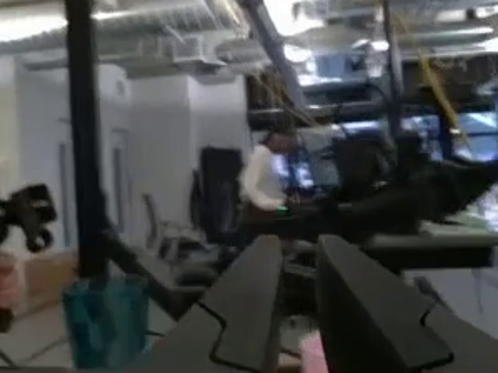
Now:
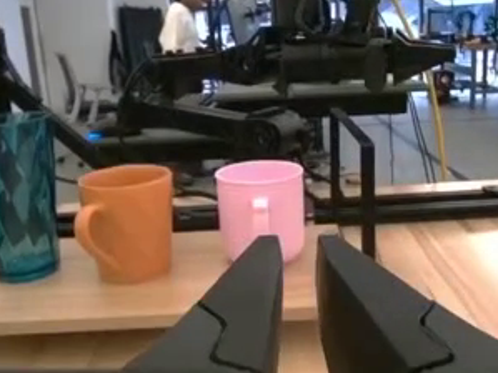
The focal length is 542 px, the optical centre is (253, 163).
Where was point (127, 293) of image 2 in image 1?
out of view
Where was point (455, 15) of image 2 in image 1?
out of view
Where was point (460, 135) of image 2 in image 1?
out of view
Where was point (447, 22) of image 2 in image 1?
out of view
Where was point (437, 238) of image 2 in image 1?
out of view
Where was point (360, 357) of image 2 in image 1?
on the gripper
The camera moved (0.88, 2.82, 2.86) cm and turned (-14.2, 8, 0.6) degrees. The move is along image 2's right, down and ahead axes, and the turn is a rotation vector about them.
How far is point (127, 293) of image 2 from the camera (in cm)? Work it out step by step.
Same point in image 1: out of view, so can't triangulate
Estimated depth: about 48.1 cm
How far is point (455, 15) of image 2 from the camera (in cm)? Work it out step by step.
Same point in image 1: out of view, so can't triangulate
Estimated depth: about 537.4 cm
